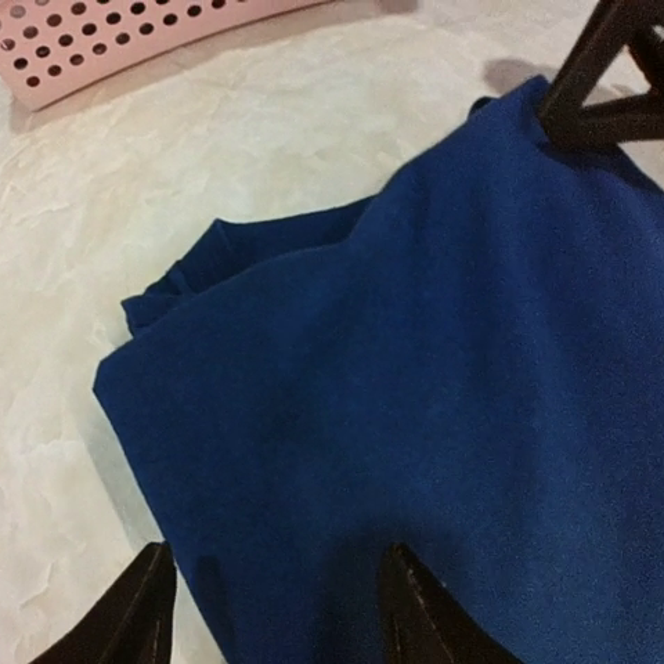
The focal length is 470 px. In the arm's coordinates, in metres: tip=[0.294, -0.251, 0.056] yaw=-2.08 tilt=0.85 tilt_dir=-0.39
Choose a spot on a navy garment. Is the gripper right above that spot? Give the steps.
Navy garment: pixel (461, 365)
Spot straight below the gripper: (291, 556)
Gap right in the picture ≈ 0.052 m
Gap up in the picture ≈ 0.053 m
Picture right, in the arm's axes = (cos(yaw), sin(yaw)) = (cos(-2.08), sin(-2.08)) = (-0.487, -0.873)
Picture up, in the arm's axes = (-sin(yaw), cos(yaw)) = (0.873, -0.487)
Move = gap right * picture right + gap up * picture up = 0.052 * (-0.487, -0.873) + 0.053 * (0.873, -0.487) = (0.021, -0.071) m
New position = tip + move = (0.294, -0.251) + (0.021, -0.071) = (0.315, -0.322) m
Distance to move = sqrt(0.021^2 + (-0.071)^2) = 0.074 m
Lined up (within 0.02 m)? 0.074 >= 0.02, so no
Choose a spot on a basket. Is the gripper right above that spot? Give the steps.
Basket: pixel (49, 47)
Spot straight below the gripper: (291, 556)
Gap right in the picture ≈ -0.130 m
Gap up in the picture ≈ 0.240 m
Picture right, in the arm's axes = (cos(yaw), sin(yaw)) = (cos(-2.08), sin(-2.08)) = (-0.487, -0.873)
Picture up, in the arm's axes = (-sin(yaw), cos(yaw)) = (0.873, -0.487)
Move = gap right * picture right + gap up * picture up = -0.130 * (-0.487, -0.873) + 0.240 * (0.873, -0.487) = (0.273, -0.003) m
New position = tip + move = (0.294, -0.251) + (0.273, -0.003) = (0.567, -0.254) m
Distance to move = sqrt(0.273^2 + (-0.003)^2) = 0.273 m
Lined up (within 0.02 m)? 0.273 >= 0.02, so no
